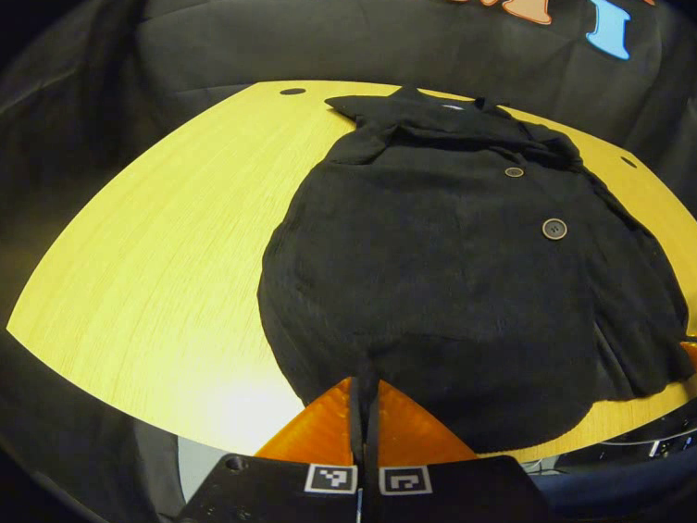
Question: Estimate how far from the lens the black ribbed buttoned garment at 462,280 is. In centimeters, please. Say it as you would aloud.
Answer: seventeen centimetres

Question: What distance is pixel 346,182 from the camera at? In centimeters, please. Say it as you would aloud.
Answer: twenty-three centimetres

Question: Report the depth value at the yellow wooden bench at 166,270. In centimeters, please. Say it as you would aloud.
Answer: eighteen centimetres

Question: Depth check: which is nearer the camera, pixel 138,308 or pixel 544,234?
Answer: pixel 138,308

